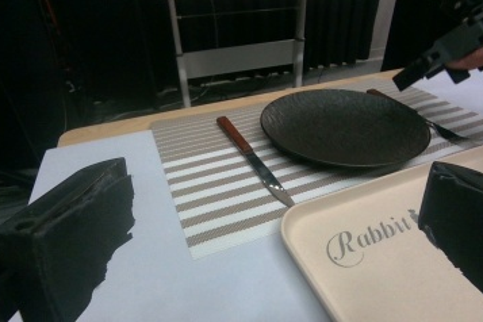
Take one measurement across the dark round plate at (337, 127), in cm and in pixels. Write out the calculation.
Physical size ≈ 20.1 cm
Opposite edges: (261, 123), (429, 132)
Size in the image = √((429 - 261)² + (132 - 123)²) = 168 px
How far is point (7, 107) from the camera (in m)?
1.182
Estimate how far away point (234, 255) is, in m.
0.240
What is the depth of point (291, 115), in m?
0.414
